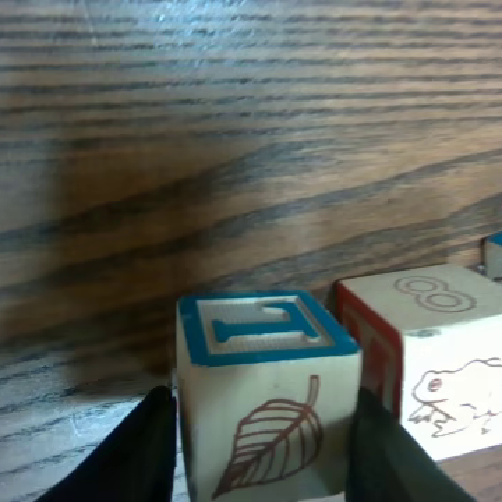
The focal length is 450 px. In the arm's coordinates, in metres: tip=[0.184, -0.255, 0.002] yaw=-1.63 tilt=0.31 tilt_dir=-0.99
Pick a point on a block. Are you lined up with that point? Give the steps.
Block: at (268, 353)
Where the gripper would land: (250, 412)
Error right in the picture: about 0.000 m
Error up in the picture: about 0.022 m
Picture right, in the arm's axes = (cos(yaw), sin(yaw)) = (cos(-1.63), sin(-1.63)) = (-0.059, -0.998)
Picture up, in the arm's axes = (-sin(yaw), cos(yaw)) = (0.998, -0.059)
Move = error right * picture right + error up * picture up = 0.000 * (-0.059, -0.998) + 0.022 * (0.998, -0.059) = (0.022, -0.001) m
Target = tip + move = (0.184, -0.255) + (0.022, -0.001) = (0.206, -0.256) m
Distance to move = sqrt(0.022^2 + (-0.001)^2) = 0.022 m
Lined up (within 0.02 m)? 0.022 >= 0.02, so no
